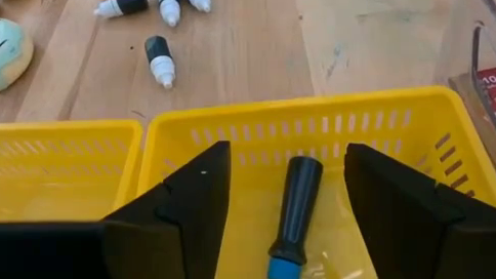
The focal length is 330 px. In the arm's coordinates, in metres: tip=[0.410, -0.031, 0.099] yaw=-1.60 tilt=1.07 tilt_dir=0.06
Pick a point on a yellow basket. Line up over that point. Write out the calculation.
Yellow basket: at (411, 121)
Spot straight below the gripper: (298, 233)
Error right in the image ≈ 0.063 m
Error up in the image ≈ 0.045 m
Image right, in the arm's axes = (cos(yaw), sin(yaw)) = (cos(-1.60), sin(-1.60)) = (-0.029, -1.000)
Image up, in the arm's axes = (-sin(yaw), cos(yaw)) = (1.000, -0.029)
Move = error right × image right + error up × image up = 0.063 × (-0.029, -1.000) + 0.045 × (1.000, -0.029) = (0.043, -0.064) m
Goal = tip + move = (0.410, -0.031) + (0.043, -0.064) = (0.453, -0.095) m
Distance to move = √(0.043² + (-0.064)²) = 0.077 m
Lined up before moving (within 0.02 m)? 0.077 ≥ 0.02, so no
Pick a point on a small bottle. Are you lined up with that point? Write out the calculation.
Small bottle: at (158, 54)
Spot straight below the gripper: (298, 233)
Error right in the image ≈ -0.097 m
Error up in the image ≈ 0.135 m
Image right, in the arm's axes = (cos(yaw), sin(yaw)) = (cos(-1.60), sin(-1.60)) = (-0.029, -1.000)
Image up, in the arm's axes = (-sin(yaw), cos(yaw)) = (1.000, -0.029)
Move = error right × image right + error up × image up = -0.097 × (-0.029, -1.000) + 0.135 × (1.000, -0.029) = (0.138, 0.093) m
Goal = tip + move = (0.410, -0.031) + (0.138, 0.093) = (0.548, 0.062) m
Distance to move = √(0.138² + 0.093²) = 0.166 m
Lined up (within 0.02 m)? 0.166 ≥ 0.02, so no
